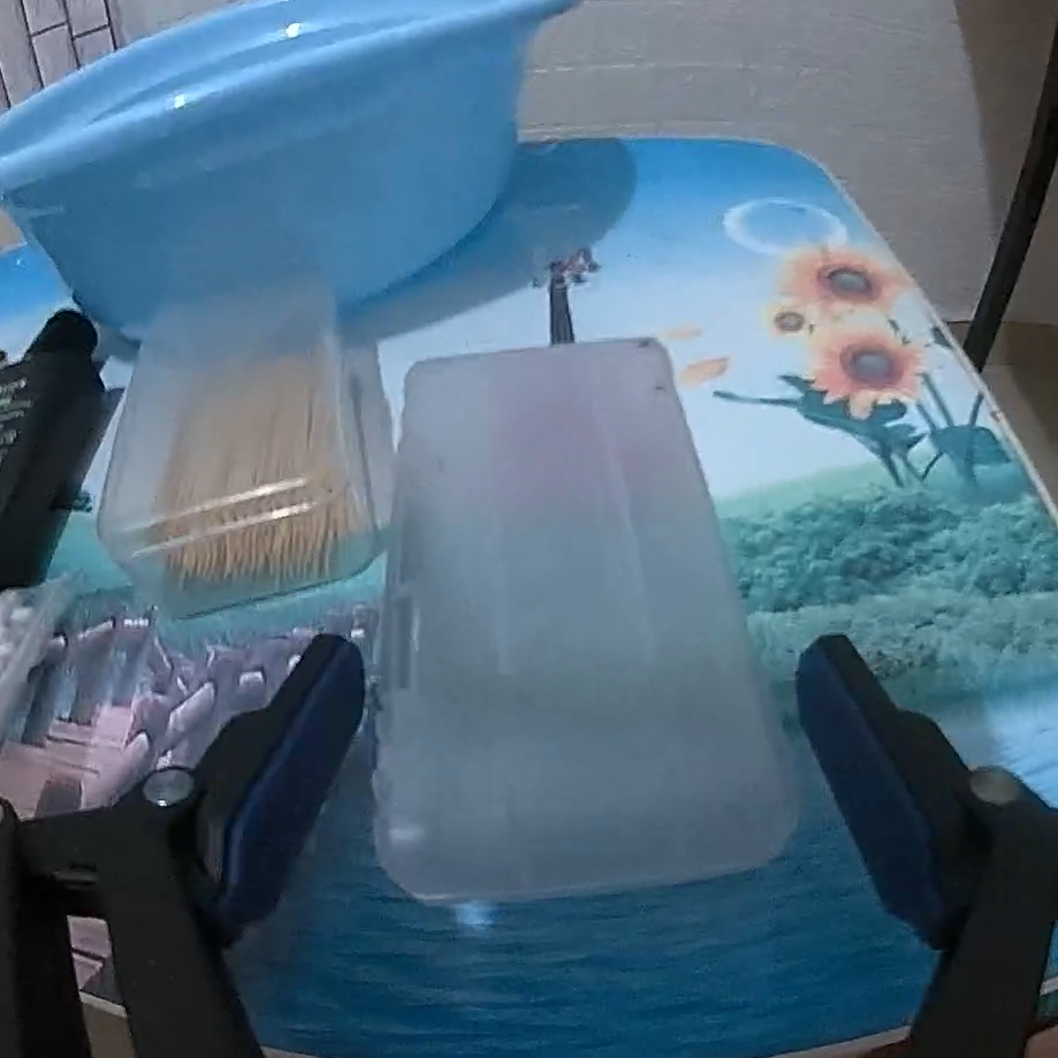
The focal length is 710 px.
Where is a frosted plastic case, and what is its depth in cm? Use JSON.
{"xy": [568, 644], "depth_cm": 11.3}
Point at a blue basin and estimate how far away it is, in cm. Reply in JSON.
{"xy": [268, 137], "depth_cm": 15.0}
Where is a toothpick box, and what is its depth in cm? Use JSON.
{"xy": [245, 471], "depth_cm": 13.7}
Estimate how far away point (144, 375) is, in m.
0.158
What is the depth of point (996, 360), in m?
0.995
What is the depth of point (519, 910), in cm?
10.0
